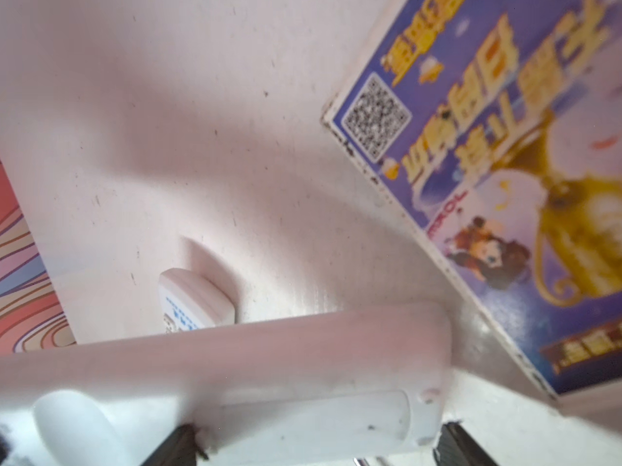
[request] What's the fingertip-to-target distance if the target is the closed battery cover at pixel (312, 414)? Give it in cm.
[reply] It's 1.0 cm.
